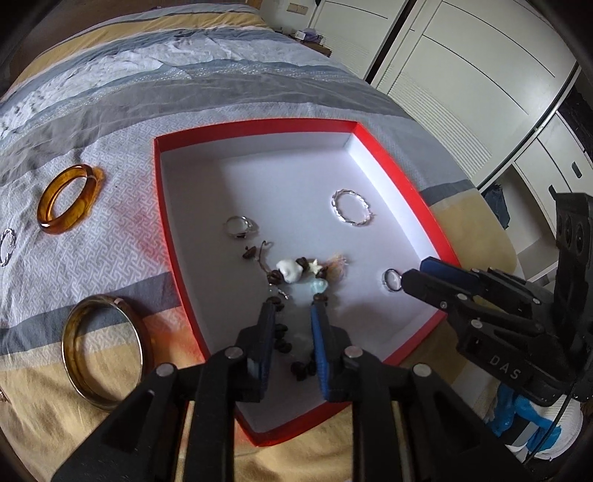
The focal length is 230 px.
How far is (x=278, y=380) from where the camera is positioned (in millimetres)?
119

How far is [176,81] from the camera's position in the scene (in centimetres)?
24.7

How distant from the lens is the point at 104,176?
0.144 metres

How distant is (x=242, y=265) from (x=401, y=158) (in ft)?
0.874

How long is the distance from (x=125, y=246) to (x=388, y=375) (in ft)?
0.554

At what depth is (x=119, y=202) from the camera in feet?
0.455

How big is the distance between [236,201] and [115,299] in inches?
4.47

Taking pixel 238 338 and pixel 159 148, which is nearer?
pixel 238 338

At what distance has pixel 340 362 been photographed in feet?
0.249

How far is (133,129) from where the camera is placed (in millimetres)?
175

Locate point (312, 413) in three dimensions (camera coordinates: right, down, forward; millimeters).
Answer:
(10, 81, 92)

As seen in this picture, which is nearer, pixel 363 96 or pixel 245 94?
pixel 245 94

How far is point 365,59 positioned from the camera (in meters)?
1.002

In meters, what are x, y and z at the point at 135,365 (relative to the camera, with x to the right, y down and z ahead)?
(-0.094, 0.069, 0.098)

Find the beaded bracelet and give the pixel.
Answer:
(291, 273)

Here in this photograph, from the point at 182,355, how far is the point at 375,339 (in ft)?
0.431

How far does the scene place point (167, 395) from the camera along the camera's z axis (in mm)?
53

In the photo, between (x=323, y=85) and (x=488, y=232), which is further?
(x=323, y=85)
